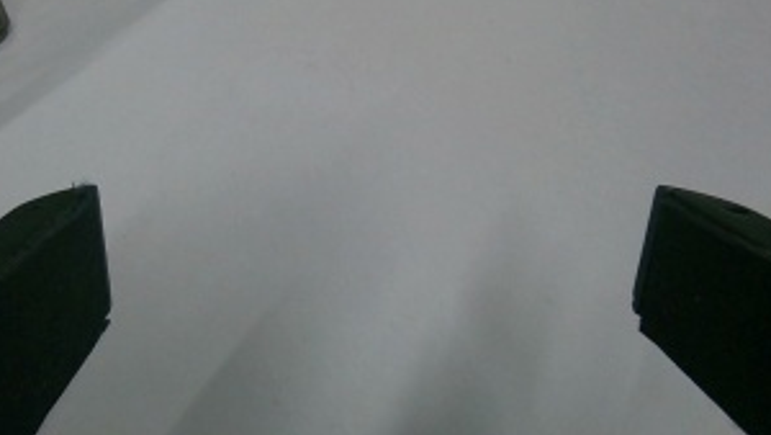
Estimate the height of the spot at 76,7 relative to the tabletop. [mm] 0 millimeters.
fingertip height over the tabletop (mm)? 35 millimeters.
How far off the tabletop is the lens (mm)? 130 millimeters.
